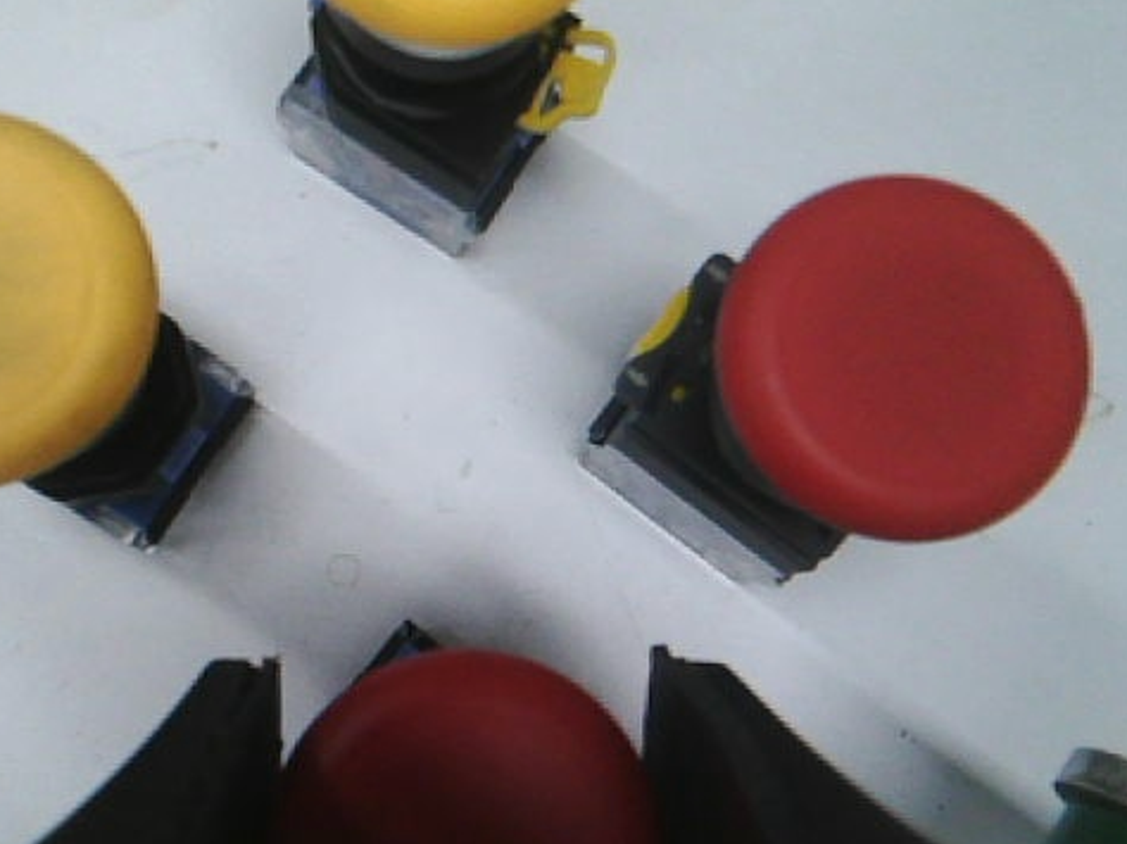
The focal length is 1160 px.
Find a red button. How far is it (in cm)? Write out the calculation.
Position in the image: (902, 353)
Edges: (716, 357), (1087, 357)
Span in the image = 1087 - 716 = 371 px
True span ~ 3.8 cm
Depth = focal length * true span / span in the image = 1160 * 3.8 / 371 = 11.9 cm
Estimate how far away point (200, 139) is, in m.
0.194
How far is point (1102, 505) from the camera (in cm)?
19.8
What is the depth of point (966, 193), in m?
0.123
